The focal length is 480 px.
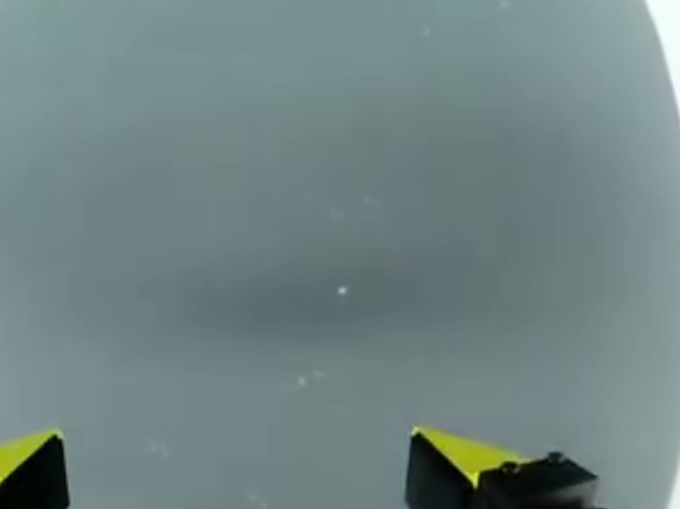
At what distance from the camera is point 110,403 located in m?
0.249

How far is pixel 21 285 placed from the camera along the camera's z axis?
254 mm

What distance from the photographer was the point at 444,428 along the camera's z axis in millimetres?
246

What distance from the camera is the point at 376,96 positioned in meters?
0.256

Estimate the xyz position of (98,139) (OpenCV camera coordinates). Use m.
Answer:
(-0.142, -0.071, 0.257)

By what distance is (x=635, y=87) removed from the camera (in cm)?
25.4

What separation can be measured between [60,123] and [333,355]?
0.718 feet

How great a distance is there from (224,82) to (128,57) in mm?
67

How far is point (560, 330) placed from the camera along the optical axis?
248 mm

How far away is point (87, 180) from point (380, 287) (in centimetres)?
18.1

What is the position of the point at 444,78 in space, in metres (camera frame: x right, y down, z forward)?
(0.062, -0.098, 0.256)

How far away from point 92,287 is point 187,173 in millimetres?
88

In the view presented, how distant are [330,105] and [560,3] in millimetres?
171

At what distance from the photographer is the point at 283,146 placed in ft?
0.837

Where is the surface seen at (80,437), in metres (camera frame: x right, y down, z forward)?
(-0.154, 0.114, 0.248)

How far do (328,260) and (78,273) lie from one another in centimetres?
14.7

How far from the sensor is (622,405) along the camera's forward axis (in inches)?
9.63

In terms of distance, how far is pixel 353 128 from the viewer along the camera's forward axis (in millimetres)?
255
